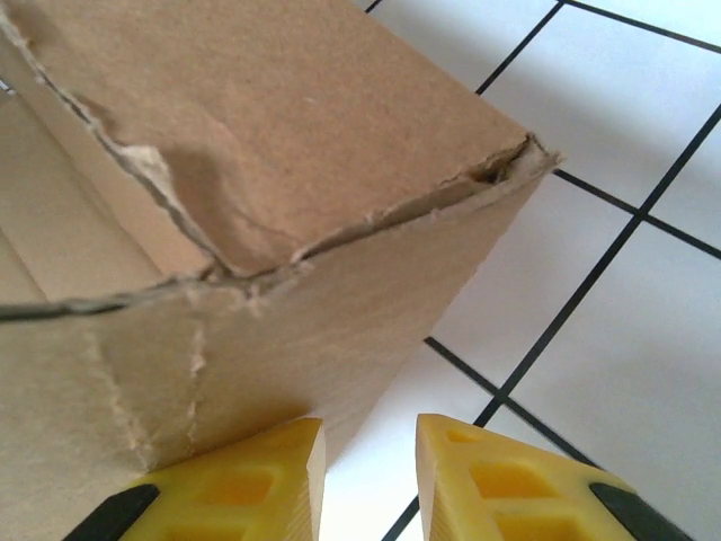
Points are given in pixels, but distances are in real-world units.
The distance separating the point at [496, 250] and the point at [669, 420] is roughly 9.0 centimeters.
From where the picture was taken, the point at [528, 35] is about 24.4 centimeters away.
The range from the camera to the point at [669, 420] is 15.8 centimeters.
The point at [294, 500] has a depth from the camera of 6.2 centimeters.
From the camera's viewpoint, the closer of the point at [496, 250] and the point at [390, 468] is the point at [390, 468].
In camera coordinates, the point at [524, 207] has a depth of 20.3 centimeters.
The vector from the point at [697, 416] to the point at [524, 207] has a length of 10.4 centimeters.
